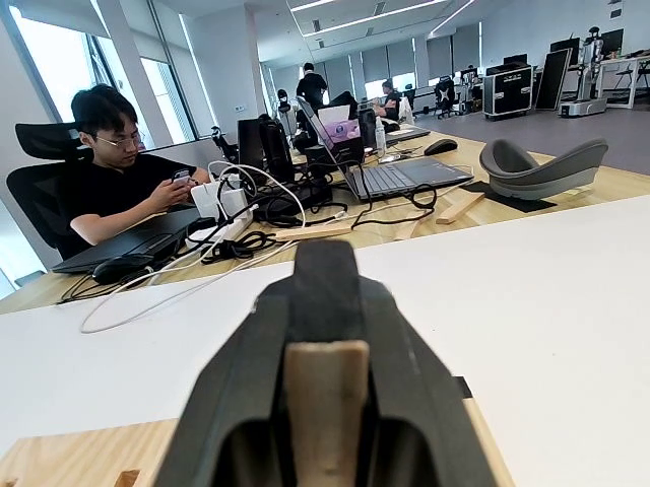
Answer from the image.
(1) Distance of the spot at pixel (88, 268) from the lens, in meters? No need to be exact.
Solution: 0.63 meters
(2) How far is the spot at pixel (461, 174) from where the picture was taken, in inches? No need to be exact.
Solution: 27 inches
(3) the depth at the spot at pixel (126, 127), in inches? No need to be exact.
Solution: 45 inches
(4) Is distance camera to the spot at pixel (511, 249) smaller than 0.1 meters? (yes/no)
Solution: No
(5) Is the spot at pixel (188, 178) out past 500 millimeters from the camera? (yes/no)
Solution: Yes
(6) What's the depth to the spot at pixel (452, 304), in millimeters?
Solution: 291 millimeters
